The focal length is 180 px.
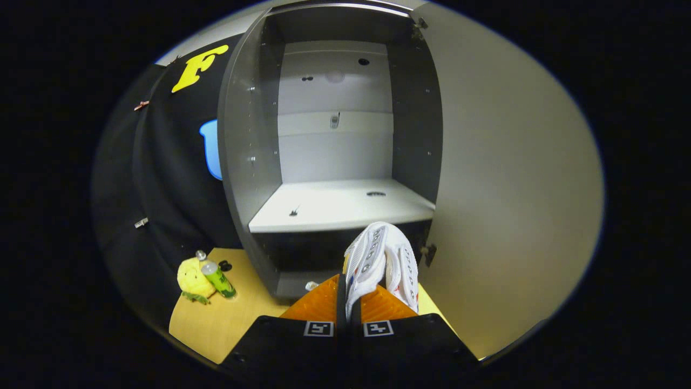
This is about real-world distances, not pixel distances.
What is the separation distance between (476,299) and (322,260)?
356mm

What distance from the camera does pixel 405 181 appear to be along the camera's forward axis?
18.12 inches

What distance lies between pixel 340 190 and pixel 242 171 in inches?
8.67

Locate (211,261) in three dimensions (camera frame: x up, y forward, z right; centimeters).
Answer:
(-18.4, 34.2, -37.2)

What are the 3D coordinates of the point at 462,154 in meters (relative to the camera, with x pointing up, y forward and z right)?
(0.080, 0.214, 0.166)

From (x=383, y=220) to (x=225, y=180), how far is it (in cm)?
24.6

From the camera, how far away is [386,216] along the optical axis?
0.921 feet

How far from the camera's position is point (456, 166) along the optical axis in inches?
9.06

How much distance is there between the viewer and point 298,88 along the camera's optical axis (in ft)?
1.30

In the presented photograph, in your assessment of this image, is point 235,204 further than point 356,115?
No

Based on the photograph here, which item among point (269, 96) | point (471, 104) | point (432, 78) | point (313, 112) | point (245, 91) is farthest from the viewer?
point (313, 112)

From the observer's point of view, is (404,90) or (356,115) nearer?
(404,90)

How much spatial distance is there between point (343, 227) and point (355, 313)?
18.5 cm

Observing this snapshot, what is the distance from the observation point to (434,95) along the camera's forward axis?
10.02 inches

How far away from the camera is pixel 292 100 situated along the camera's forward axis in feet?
1.35

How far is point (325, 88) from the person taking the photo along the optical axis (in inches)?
16.10

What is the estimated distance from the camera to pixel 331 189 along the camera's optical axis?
404 millimetres
